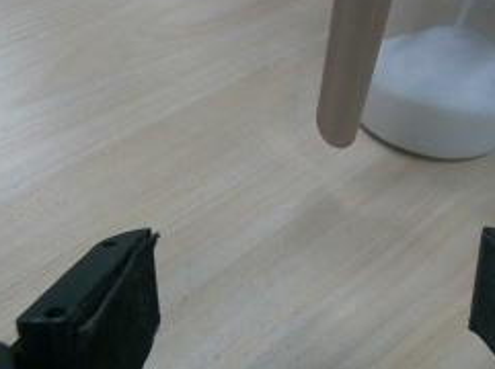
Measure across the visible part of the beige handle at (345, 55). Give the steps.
Physical span ≈ 1.5 cm
Edge pixels: (328, 50), (374, 63)
Span in the image = √((374 - 328)² + (63 - 50)²) = 48 px
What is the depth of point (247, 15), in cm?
25.4
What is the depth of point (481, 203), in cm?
17.5
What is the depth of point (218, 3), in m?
0.261
